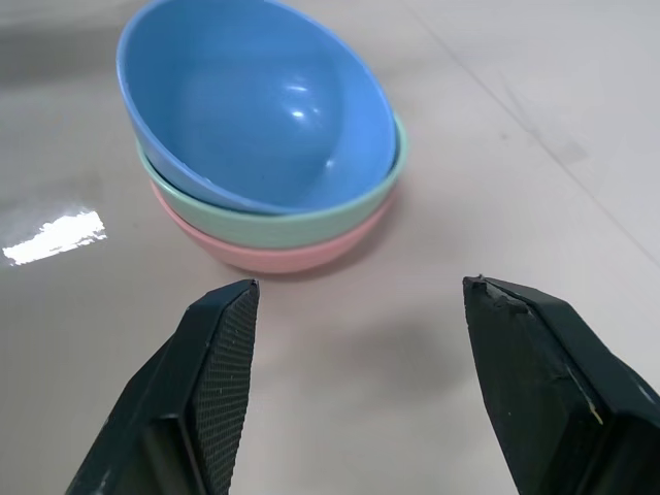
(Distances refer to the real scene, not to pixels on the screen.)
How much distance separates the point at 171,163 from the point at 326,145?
11.4 cm

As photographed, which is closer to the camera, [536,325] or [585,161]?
[536,325]

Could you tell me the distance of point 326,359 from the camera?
21.0cm

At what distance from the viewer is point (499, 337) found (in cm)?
8.2

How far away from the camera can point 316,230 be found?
17.4cm

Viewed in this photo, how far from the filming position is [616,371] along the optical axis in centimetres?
6.1

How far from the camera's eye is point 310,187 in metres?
0.245

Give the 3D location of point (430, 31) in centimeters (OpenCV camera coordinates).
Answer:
(10.5, -21.3, 39.7)

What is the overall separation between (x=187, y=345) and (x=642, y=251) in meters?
0.327

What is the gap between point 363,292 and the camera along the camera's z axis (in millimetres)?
238

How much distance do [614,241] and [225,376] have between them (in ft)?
1.009

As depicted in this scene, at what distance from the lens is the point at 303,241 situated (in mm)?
178

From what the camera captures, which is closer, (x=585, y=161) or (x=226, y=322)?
(x=226, y=322)

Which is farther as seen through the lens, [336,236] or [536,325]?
[336,236]

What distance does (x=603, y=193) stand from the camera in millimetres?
306

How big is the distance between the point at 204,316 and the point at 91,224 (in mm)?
213

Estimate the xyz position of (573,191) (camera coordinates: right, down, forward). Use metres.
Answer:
(0.188, -0.042, 0.303)

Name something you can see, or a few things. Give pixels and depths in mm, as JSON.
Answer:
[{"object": "pink bowl", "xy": [277, 254], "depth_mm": 183}, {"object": "green bowl", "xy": [310, 221], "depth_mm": 168}]
